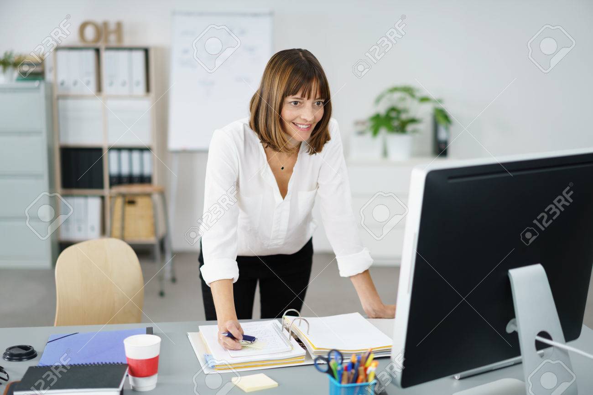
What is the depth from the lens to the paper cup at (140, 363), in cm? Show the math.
Opposite edges: (142, 334), (142, 391)
Physical span parallel to the image plane ≈ 13.7 cm
Span in the image = 391 - 334 = 57 px
Focal length ≈ 910 px
Distance from the camera = focal length * physical span / span in the image = 910 * 13.7 / 57 = 218.7 cm
